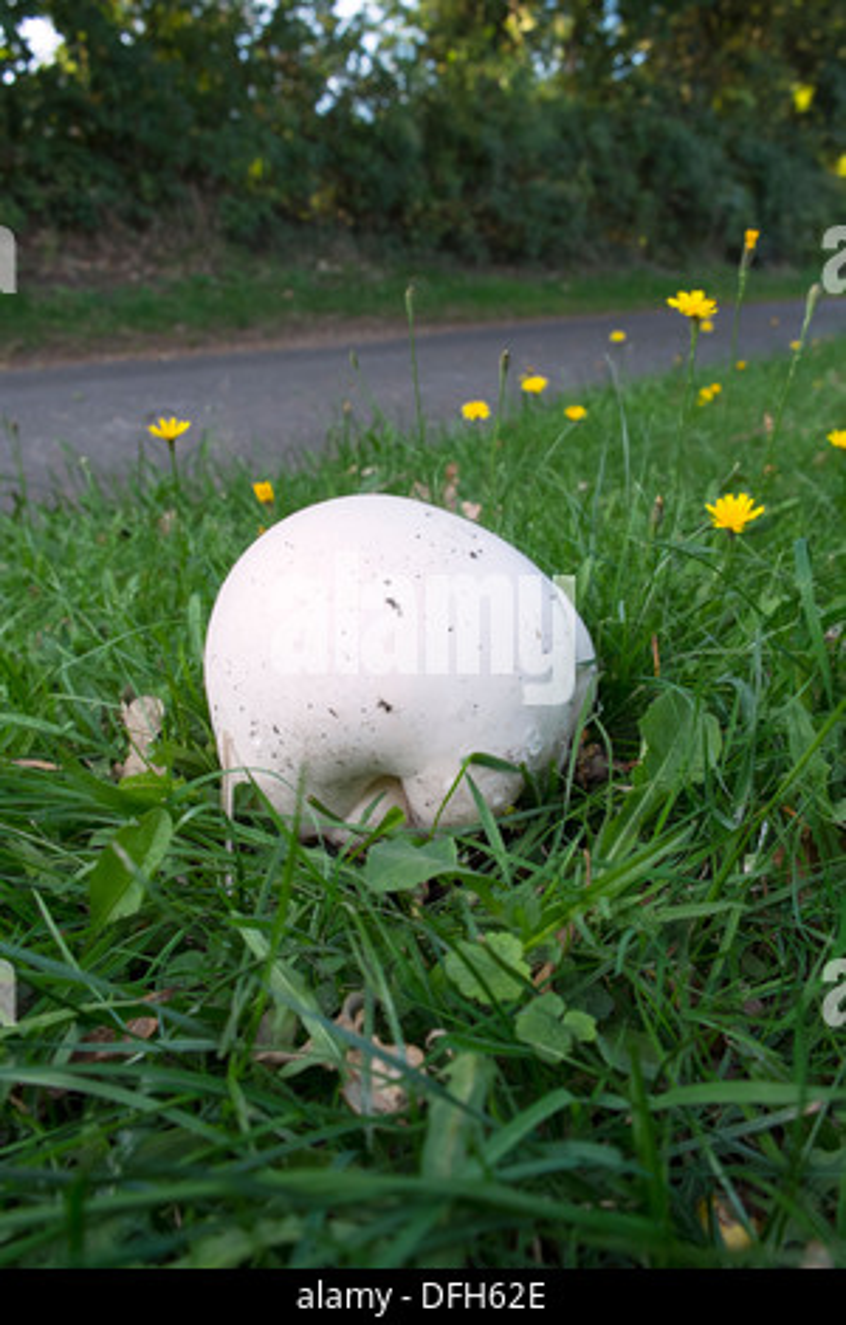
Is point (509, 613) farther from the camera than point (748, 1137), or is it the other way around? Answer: Point (509, 613) is further.
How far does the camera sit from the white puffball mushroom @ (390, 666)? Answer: Looks like 73.7 cm.
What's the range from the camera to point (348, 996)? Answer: Depth: 68.4 cm.
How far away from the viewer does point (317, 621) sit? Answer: 74.5 cm or so.
